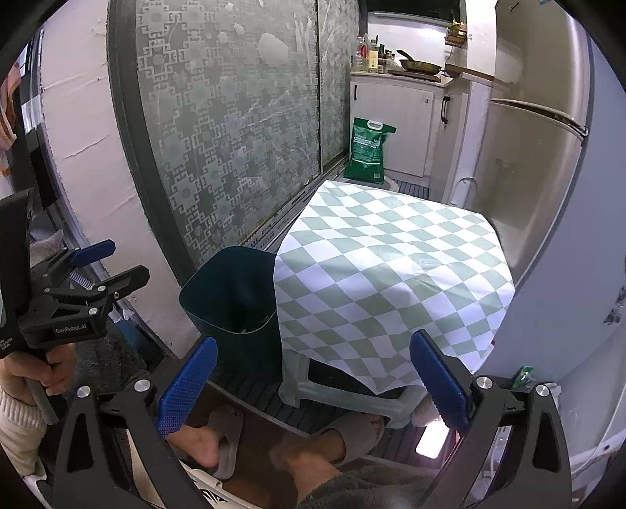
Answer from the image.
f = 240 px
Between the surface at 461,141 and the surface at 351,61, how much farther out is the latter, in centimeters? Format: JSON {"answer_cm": 63.1}
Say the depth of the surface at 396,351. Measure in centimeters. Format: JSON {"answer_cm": 26.6}
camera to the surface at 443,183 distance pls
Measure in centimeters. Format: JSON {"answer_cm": 70.6}
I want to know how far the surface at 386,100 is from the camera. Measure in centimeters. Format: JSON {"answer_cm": 118.9}
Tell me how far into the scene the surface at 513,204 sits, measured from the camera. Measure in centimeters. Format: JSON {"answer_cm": 25.5}
